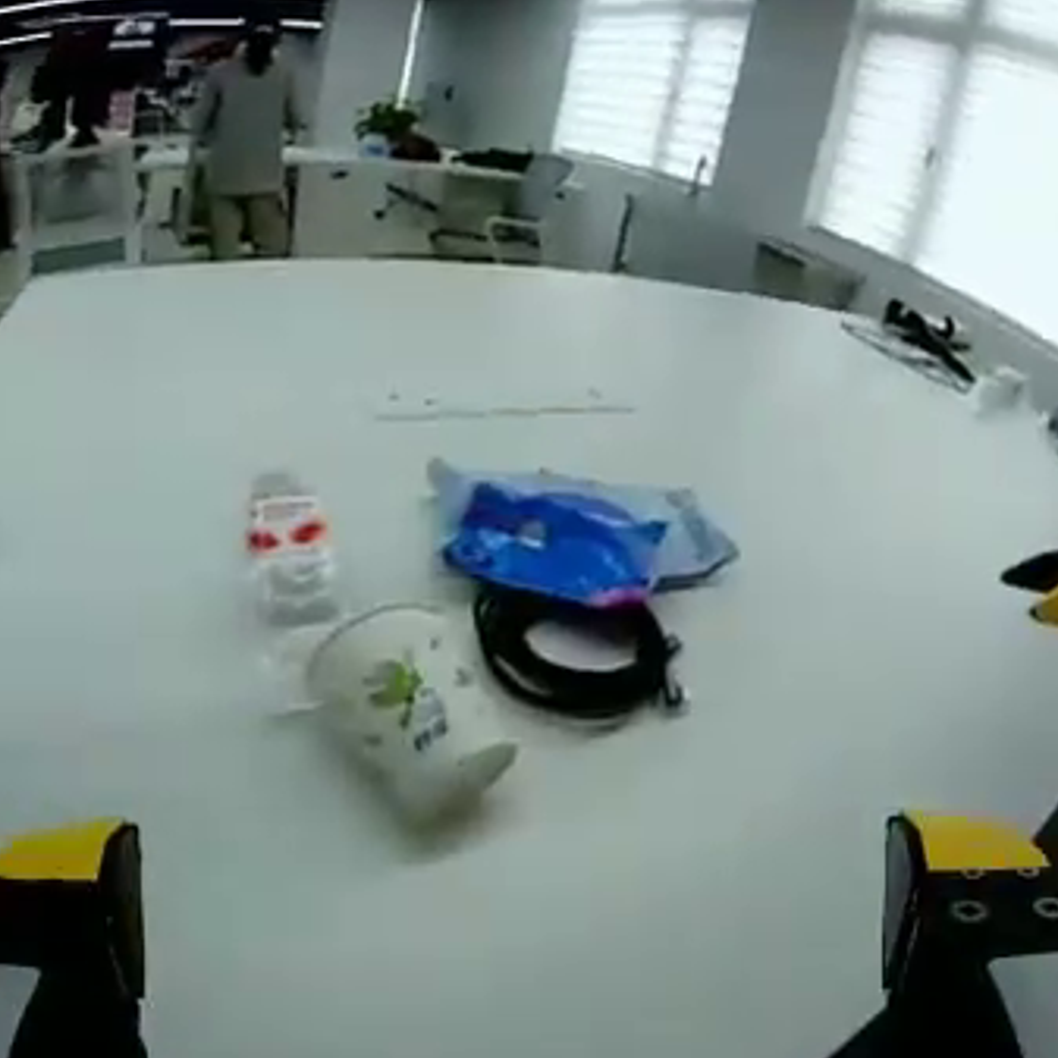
1. Does the paper cup @ column 397, row 682 measure less than 1.5 inches from side to side? Answer yes or no.
no
2. I'd like the real length of the blue packet @ column 569, row 547, please. Round it. Reply in plain English.
It's about 5 inches long.
3. Longest visible extent of the paper cup @ column 397, row 682? Round it. Reply in plain English.
Probably 4 inches.
4. What's farther from the viewpoint: the paper cup @ column 397, row 682 or the blue packet @ column 569, row 547? Reply in plain English.
The blue packet is deeper.
